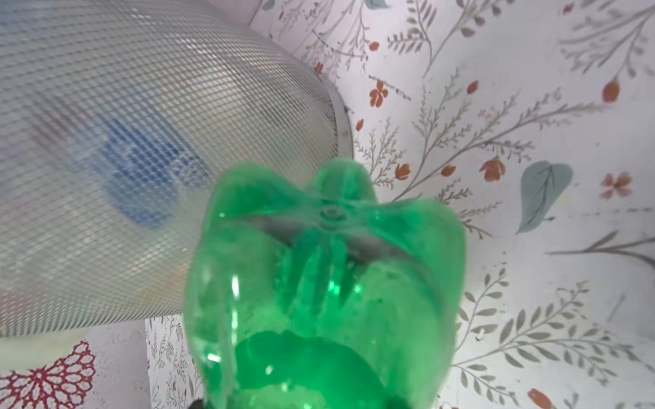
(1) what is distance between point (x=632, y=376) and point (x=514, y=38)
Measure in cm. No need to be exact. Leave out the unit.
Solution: 16
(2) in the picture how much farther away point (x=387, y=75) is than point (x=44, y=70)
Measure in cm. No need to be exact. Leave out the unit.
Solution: 12
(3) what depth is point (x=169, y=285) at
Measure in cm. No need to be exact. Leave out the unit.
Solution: 20
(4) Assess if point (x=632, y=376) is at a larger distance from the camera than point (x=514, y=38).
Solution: no
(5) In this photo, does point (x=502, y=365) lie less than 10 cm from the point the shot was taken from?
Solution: no
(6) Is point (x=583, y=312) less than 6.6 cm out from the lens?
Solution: no
